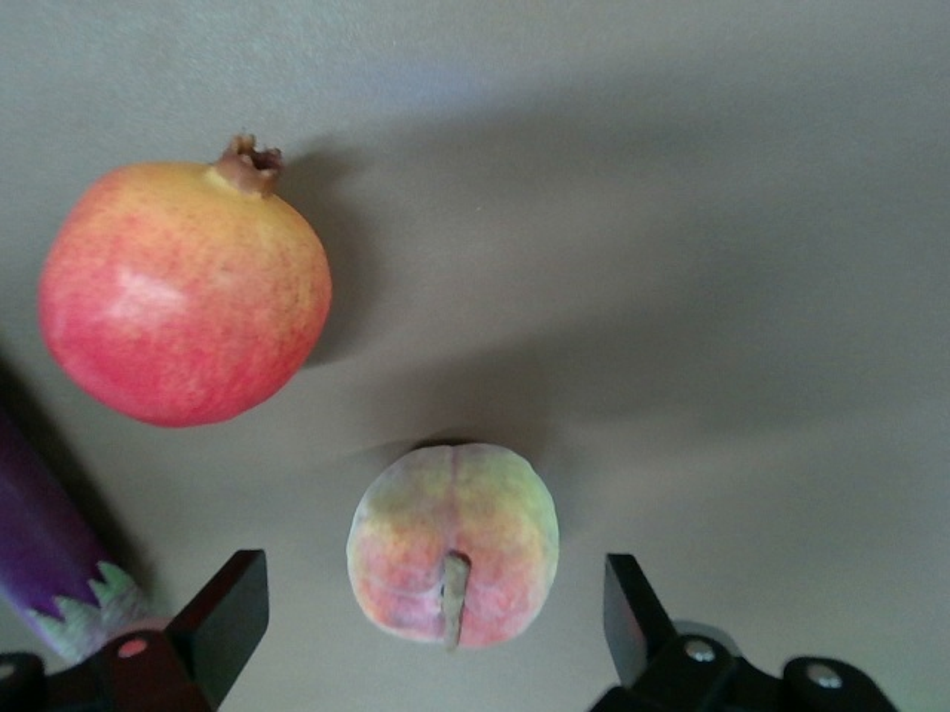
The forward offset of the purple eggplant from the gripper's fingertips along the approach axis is 6.3 centimetres.
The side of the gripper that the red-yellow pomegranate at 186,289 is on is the left.
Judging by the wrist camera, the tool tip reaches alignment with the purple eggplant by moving down.
